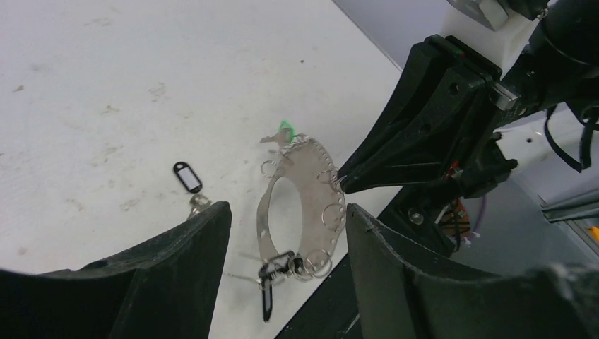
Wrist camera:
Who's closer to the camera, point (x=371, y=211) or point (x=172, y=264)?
point (x=172, y=264)

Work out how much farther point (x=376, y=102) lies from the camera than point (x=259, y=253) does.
~23.9 cm

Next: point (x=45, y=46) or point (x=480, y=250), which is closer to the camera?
point (x=45, y=46)

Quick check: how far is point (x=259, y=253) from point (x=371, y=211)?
~20.2 cm

